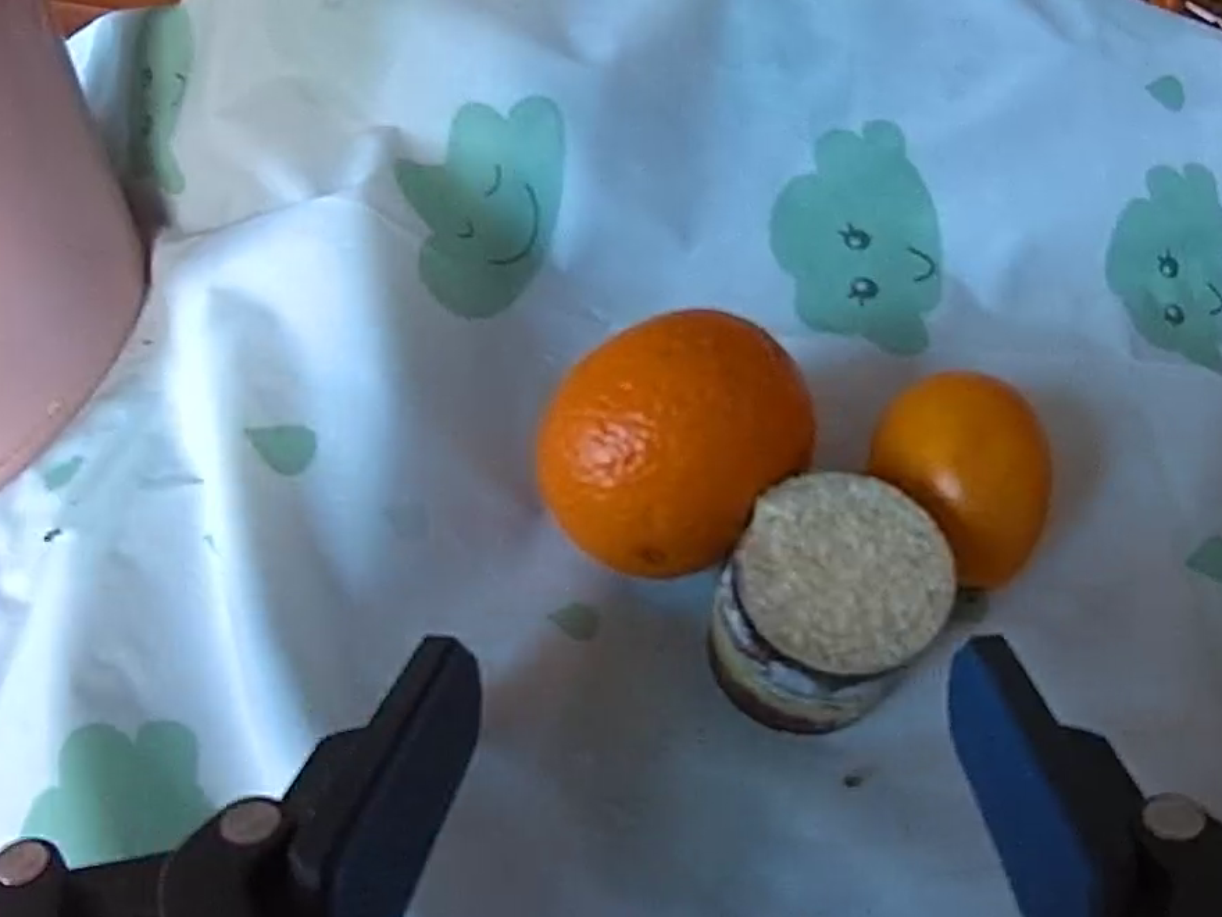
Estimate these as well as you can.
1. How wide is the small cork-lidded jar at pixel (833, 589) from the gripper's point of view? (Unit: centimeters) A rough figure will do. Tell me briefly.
The breadth of the small cork-lidded jar at pixel (833, 589) is about 3 cm.
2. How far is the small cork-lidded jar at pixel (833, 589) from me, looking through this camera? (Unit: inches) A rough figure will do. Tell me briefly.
The camera is separated from the small cork-lidded jar at pixel (833, 589) by 5 in.
